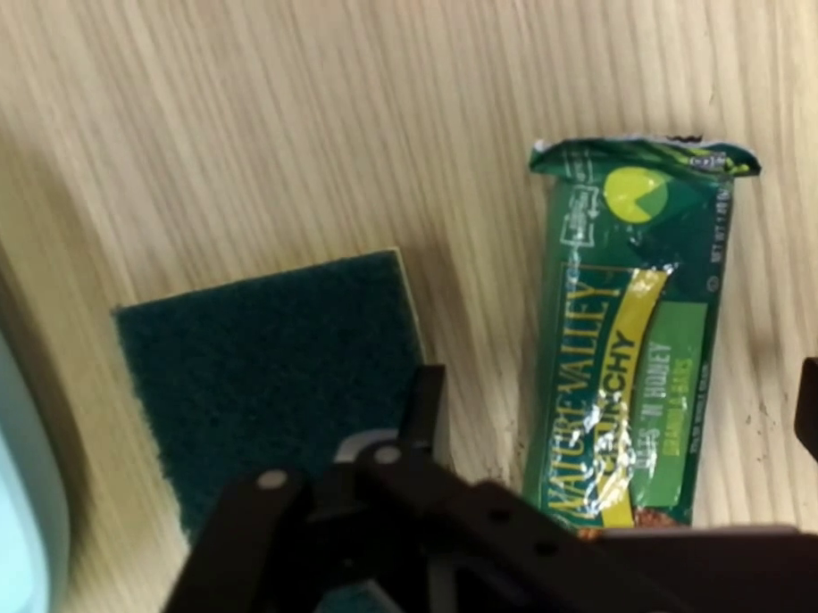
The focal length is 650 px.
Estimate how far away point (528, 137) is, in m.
0.167
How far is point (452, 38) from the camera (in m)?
0.161
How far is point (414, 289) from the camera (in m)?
0.175
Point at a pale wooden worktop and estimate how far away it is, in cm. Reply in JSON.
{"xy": [281, 179], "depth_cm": 16.7}
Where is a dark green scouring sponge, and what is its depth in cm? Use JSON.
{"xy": [271, 358], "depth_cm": 16.0}
